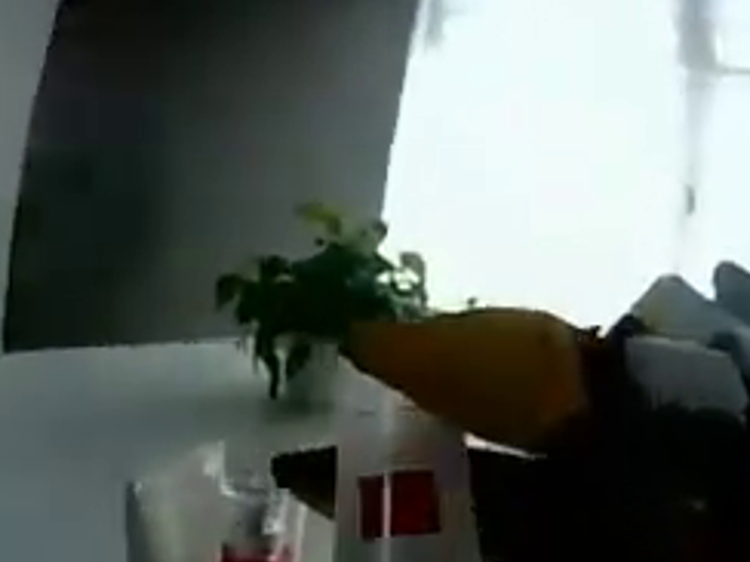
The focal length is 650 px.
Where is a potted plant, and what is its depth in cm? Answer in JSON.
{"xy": [296, 308], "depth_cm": 105.3}
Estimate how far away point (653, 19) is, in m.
2.27
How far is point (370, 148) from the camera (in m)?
2.67
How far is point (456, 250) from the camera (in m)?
2.60
